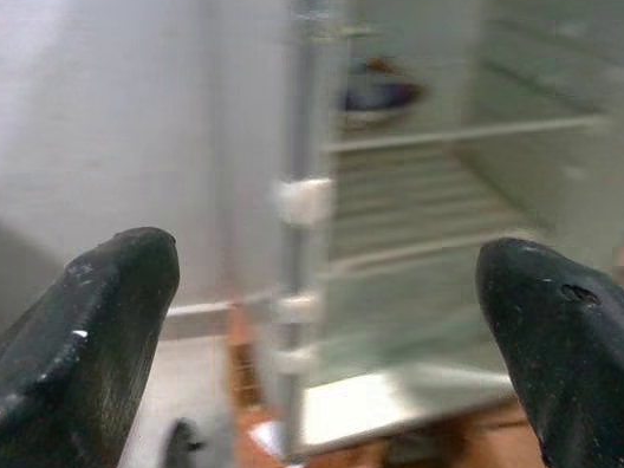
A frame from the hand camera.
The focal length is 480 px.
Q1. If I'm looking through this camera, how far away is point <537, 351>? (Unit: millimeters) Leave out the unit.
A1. 80

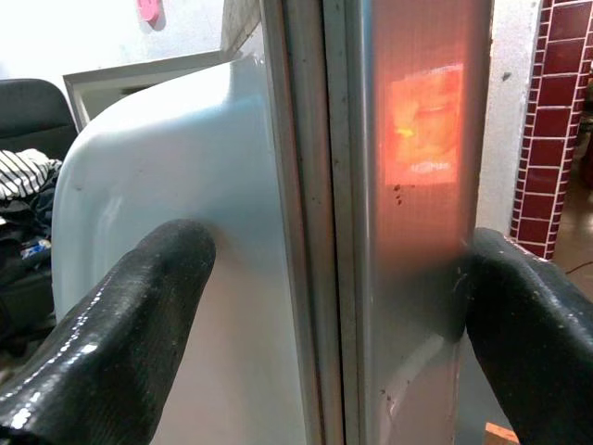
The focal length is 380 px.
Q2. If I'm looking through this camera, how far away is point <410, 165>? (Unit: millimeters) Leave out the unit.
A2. 68

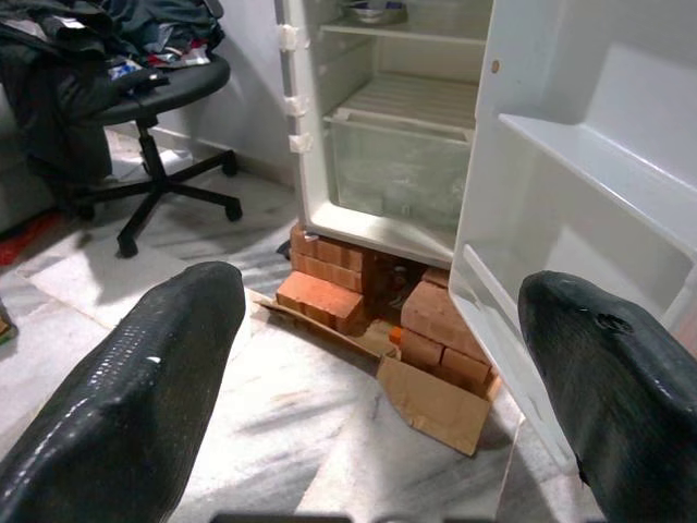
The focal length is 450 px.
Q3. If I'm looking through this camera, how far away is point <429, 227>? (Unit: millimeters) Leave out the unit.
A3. 980

